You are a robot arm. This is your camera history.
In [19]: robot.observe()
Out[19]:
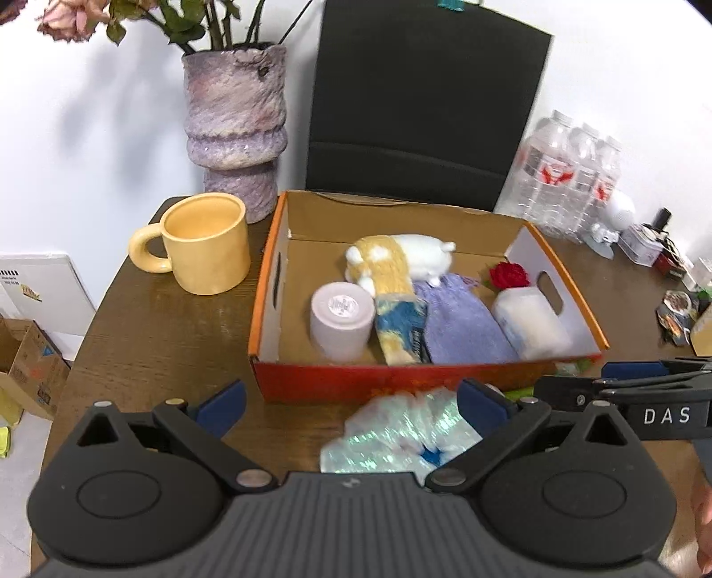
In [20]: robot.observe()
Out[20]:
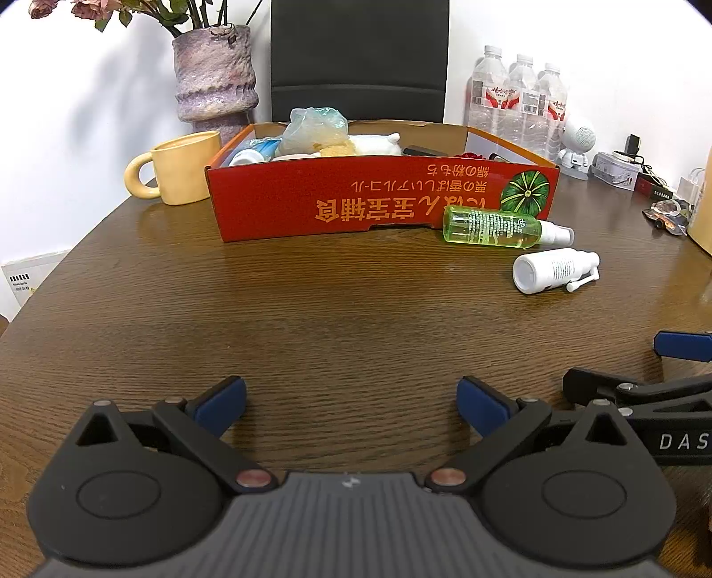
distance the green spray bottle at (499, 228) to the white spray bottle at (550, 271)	7 centimeters
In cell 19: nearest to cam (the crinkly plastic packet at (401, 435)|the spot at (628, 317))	The crinkly plastic packet at (401, 435)
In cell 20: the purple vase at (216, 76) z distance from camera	36 centimeters
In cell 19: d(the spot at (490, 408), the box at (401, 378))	13 centimeters
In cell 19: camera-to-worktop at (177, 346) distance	29 centimeters
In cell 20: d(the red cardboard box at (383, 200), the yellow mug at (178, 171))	25 centimeters
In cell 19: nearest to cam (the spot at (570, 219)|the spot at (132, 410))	The spot at (132, 410)
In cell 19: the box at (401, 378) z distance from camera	23 centimeters
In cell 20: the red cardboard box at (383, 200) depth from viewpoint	27 centimeters
